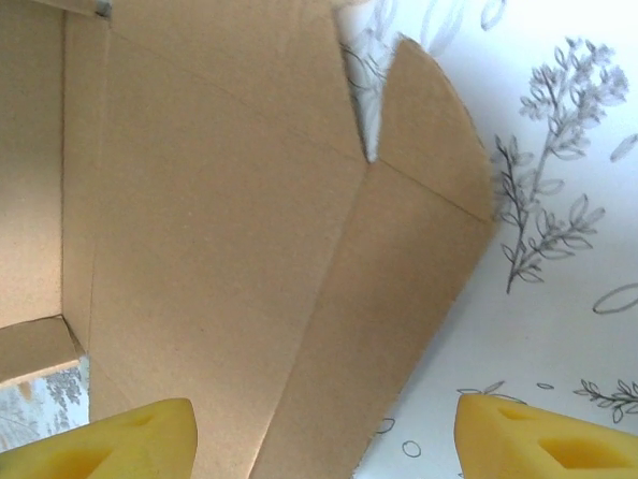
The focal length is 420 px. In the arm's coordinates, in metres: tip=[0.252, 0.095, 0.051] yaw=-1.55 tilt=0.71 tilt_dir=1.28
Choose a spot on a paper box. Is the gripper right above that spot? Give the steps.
Paper box: at (259, 274)
Spot straight below the gripper: (411, 352)
Offset right in the image ≈ -0.062 m
Offset up in the image ≈ 0.014 m
Image right, in the arm's axes = (cos(yaw), sin(yaw)) = (cos(-1.55), sin(-1.55)) = (0.021, -1.000)
Image up, in the arm's axes = (-sin(yaw), cos(yaw)) = (1.000, 0.021)
Move = offset right × image right + offset up × image up = -0.062 × (0.021, -1.000) + 0.014 × (1.000, 0.021) = (0.013, 0.062) m
Target = tip + move = (0.252, 0.095) + (0.013, 0.062) = (0.265, 0.157) m
Distance to move = √(0.013² + 0.062²) = 0.063 m
Lined up (within 0.02 m)? 0.063 ≥ 0.02, so no
